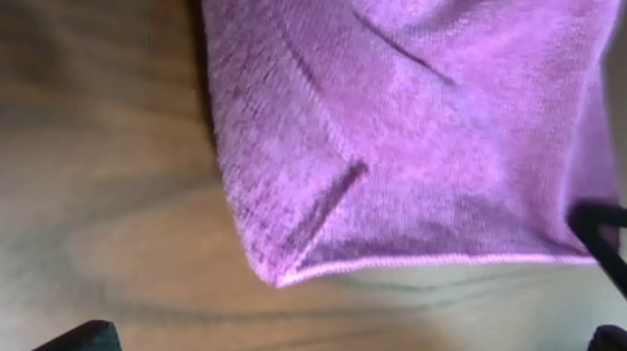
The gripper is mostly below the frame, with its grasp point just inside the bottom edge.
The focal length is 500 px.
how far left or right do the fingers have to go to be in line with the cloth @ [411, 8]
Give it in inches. That's 1.1 in to the right.
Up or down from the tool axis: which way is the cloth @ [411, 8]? It's up in the gripper's frame.
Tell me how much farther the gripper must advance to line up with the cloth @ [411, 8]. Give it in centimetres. I'd say 14.7 cm.
